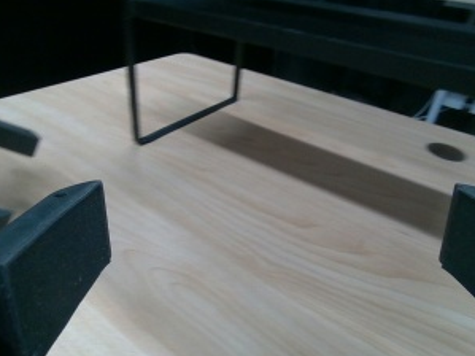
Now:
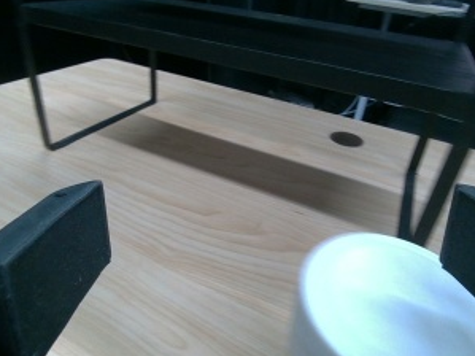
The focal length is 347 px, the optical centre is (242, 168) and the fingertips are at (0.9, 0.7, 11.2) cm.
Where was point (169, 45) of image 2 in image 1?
[283, 41]
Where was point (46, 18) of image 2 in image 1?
[152, 11]
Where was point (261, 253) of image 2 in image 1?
[368, 277]
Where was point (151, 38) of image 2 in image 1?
[265, 34]
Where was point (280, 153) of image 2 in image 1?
[374, 163]
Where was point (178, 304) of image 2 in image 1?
[284, 327]
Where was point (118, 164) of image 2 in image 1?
[206, 164]
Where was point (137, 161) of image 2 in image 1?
[225, 162]
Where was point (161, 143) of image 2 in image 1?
[247, 144]
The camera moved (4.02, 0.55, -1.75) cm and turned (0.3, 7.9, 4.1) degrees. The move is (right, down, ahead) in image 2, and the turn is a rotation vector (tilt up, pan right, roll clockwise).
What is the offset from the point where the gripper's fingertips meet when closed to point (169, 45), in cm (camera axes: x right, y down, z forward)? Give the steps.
In image 1: (283, 41)
Lens distortion: small
With the camera's turn undone = (283, 41) rotated by (-0.3, -7.9, -4.1) degrees = (226, 43)
Disparity in x = 226 − 169 = 57 px
Pixels from centre = 226 − 242 = -16 px
Depth = (focal length × move right − pixels from centre × move ahead) / disparity = (347 × 4.02 − (-16) × (-1.75)) / 57 = (1394.94 − 28) / 57 = 1366.94 / 57 = 24.0 cm
Right of the camera = (x − centre x) × depth / focal length = (169 − 242) × 24.0 / 347 = -5.0 cm
Down from the camera = (y − centre y) × depth / focal length = (45 − 168) × 24.0 / 347 = -8.5 cm
From the fingertips = (right, down, depth) − fingertips = (-5.0, -8.5, 24.0) − (0.9, 0.7, 11.2) = (-5.9, -9.2, 12.8) cm
Would closing now pinch that exact spot? no
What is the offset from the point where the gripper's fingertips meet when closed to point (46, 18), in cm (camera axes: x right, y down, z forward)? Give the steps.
In image 1: (152, 11)
Lens distortion: small
With the camera's turn undone = (152, 11) rotated by (-0.3, -7.9, -4.1) degrees = (87, 14)
Disparity in x = 87 − 46 = 41 px
Pixels from centre = 87 − 242 = -155 px
Depth = (focal length × move right − pixels from centre × move ahead) / disparity = (347 × 4.02 − (-155) × (-1.75)) / 41 = (1394.94 − 271.25) / 41 = 1123.69 / 41 = 27.4 cm
Right of the camera ≈ -15.7 cm
Down from the camera ≈ -11.9 cm
From the fingertips = (right, down, depth) − fingertips = (-15.7, -11.9, 27.4) − (0.9, 0.7, 11.2) = (-16.6, -12.6, 16.2) cm
Would closing now pinch that exact spot? no
